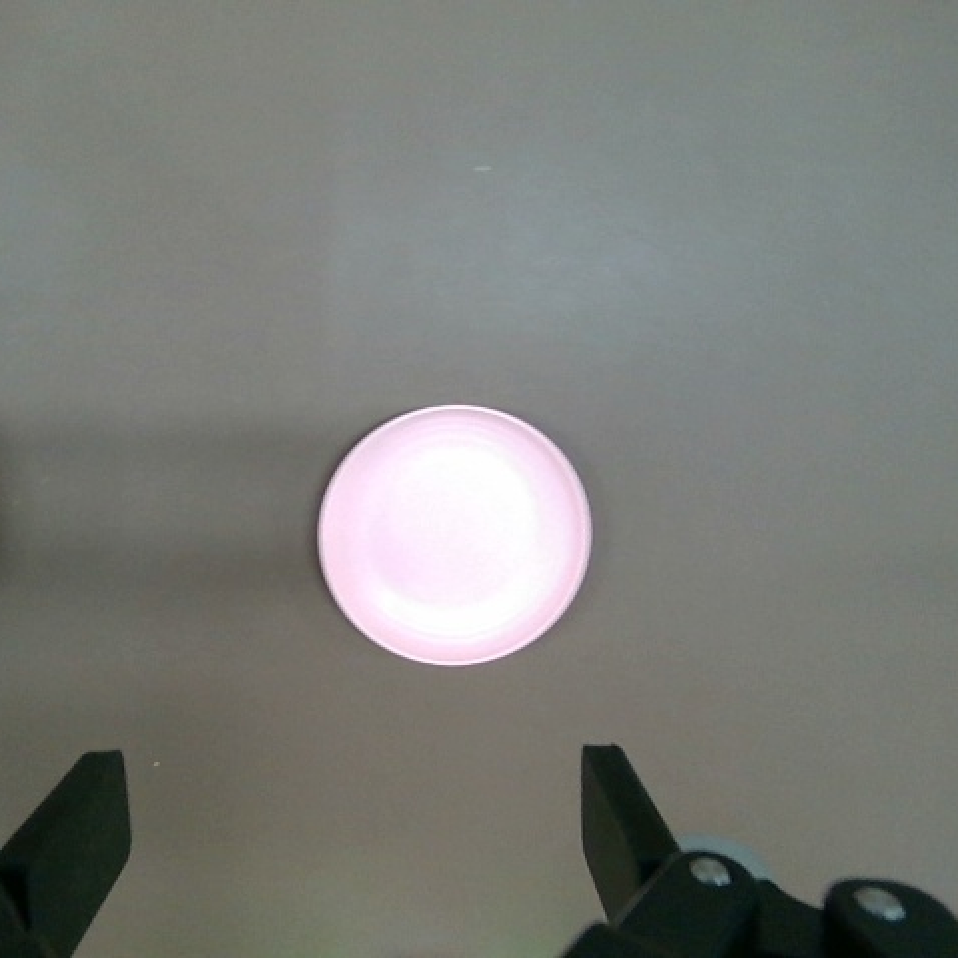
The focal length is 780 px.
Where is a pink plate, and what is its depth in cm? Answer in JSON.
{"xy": [456, 519], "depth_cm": 58.2}
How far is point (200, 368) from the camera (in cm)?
57.3
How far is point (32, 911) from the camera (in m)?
0.113
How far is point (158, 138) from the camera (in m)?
0.545
